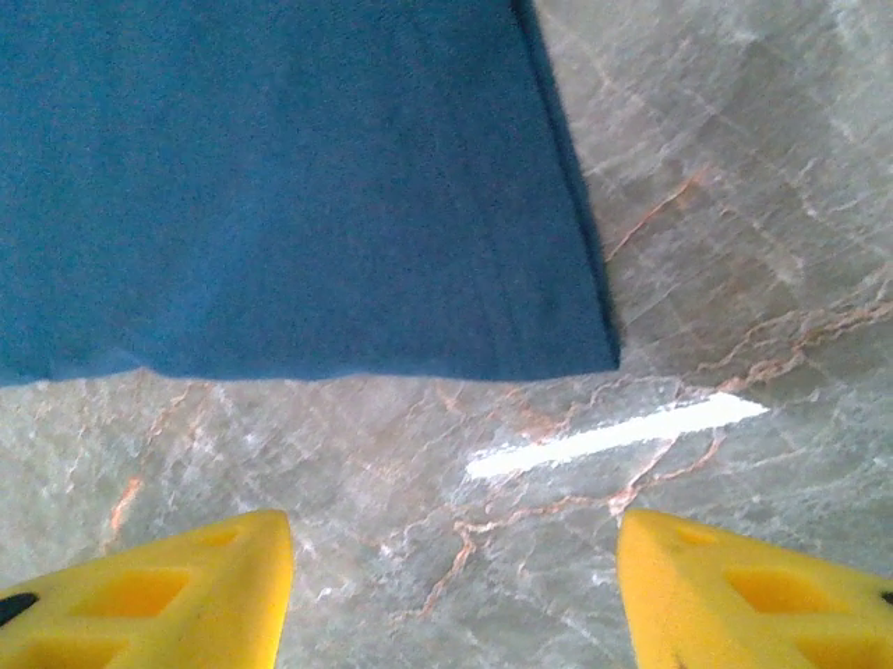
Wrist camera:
Question: What's the distance between the gripper's fingertips and the blue cloth at (256, 188)? Tell me briefly.
Answer: Roughly 10.2 cm.

